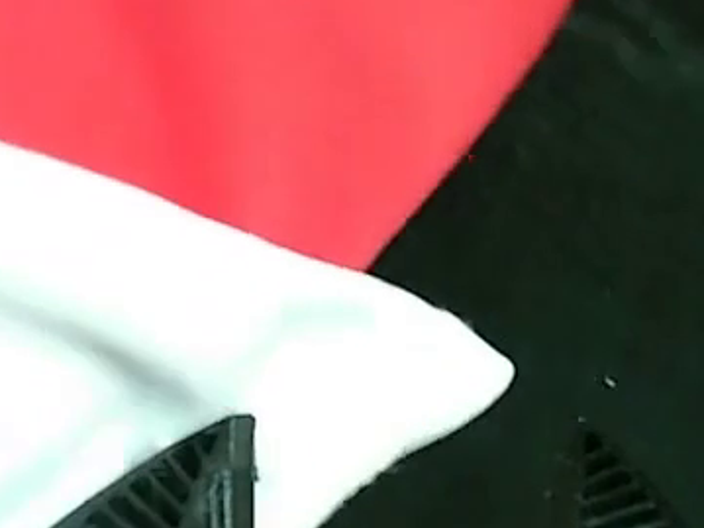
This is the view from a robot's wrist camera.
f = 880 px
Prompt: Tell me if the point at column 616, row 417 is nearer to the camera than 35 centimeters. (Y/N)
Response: Y

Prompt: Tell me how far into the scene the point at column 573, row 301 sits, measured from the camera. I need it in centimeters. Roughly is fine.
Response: about 16 centimeters

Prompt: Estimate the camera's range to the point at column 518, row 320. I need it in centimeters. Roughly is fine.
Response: about 16 centimeters

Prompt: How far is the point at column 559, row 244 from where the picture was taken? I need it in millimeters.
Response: about 161 millimeters

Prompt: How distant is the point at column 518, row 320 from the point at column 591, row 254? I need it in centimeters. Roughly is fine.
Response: about 2 centimeters

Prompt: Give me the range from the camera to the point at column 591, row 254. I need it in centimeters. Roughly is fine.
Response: about 16 centimeters

